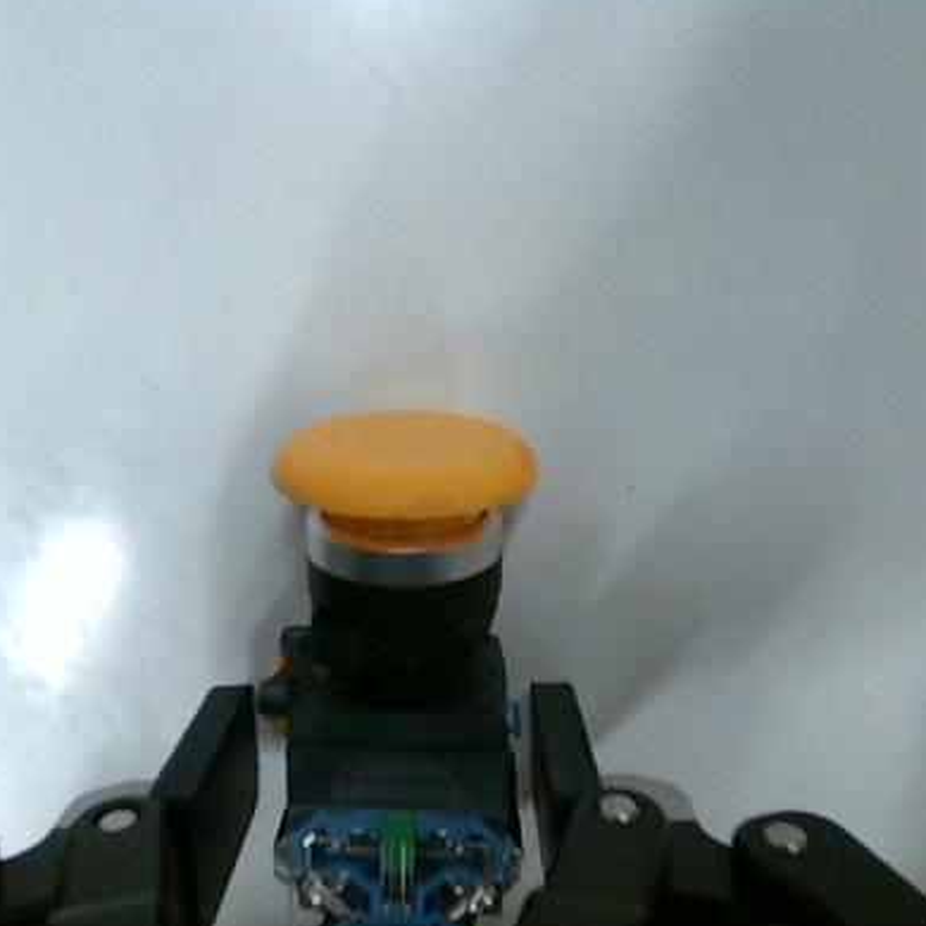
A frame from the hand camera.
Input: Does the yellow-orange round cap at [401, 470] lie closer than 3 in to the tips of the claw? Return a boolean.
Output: True
